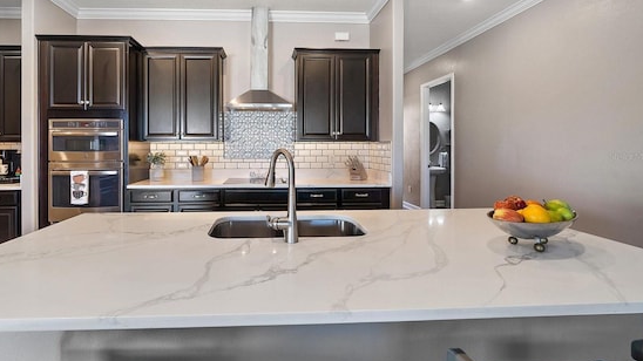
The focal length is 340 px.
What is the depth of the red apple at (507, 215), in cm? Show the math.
Edges: (492, 212), (523, 217)
Real size ≈ 11.1 cm
Size in pixels = √((523 − 492)² + (217 − 212)²) = 31 px
Depth = focal length × real size / size in pixels = 340 × 11.1 / 31 = 121.7 cm
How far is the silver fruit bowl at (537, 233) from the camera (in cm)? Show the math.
Edges: (487, 217), (576, 218)
Real size ≈ 31.1 cm
Size in pixels = √((576 − 487)² + (218 − 217)²) = 89 px
Depth = focal length × real size / size in pixels = 340 × 31.1 / 89 = 118.8 cm
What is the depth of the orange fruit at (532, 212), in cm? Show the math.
Edges: (519, 213), (549, 213)
Real size ≈ 10.5 cm
Size in pixels = 549 − 519 = 30 px
Depth = focal length × real size / size in pixels = 340 × 10.5 / 30 = 119.0 cm
